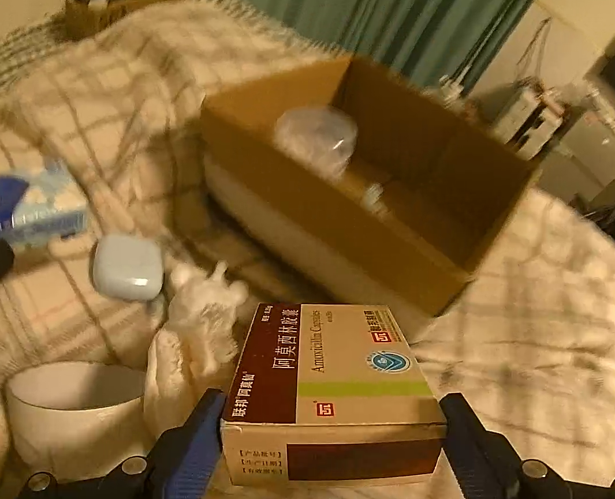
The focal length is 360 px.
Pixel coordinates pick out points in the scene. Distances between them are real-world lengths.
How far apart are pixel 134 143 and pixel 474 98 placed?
231.6cm

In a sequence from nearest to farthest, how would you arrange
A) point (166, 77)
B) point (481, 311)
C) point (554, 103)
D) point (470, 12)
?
point (481, 311) < point (166, 77) < point (554, 103) < point (470, 12)

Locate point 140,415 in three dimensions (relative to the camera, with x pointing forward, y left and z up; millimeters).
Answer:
(129, 74, -68)

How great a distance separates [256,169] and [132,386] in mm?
154

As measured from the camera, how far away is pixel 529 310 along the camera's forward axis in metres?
0.272

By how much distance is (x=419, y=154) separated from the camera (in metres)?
0.348

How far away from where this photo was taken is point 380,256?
0.658ft

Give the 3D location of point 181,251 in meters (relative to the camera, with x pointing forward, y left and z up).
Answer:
(0.261, 0.097, 0.001)

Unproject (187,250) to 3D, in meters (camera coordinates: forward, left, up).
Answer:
(0.267, 0.093, 0.001)

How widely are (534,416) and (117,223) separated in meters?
0.315

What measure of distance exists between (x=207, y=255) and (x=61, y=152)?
5.70 inches

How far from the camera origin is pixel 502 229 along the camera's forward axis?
0.676 ft

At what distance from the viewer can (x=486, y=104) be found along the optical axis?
197.5cm

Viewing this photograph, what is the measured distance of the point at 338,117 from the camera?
10.93 inches

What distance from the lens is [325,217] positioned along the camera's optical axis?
0.212m

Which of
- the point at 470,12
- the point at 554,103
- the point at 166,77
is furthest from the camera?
the point at 470,12

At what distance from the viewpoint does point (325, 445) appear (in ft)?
0.307

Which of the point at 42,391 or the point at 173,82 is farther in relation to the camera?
the point at 173,82

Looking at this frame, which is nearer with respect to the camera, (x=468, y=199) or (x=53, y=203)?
(x=53, y=203)

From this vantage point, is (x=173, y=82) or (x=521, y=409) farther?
(x=173, y=82)

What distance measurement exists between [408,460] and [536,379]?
7.05 inches

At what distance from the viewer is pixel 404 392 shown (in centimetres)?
11.0

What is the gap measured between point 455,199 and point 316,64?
0.193 meters
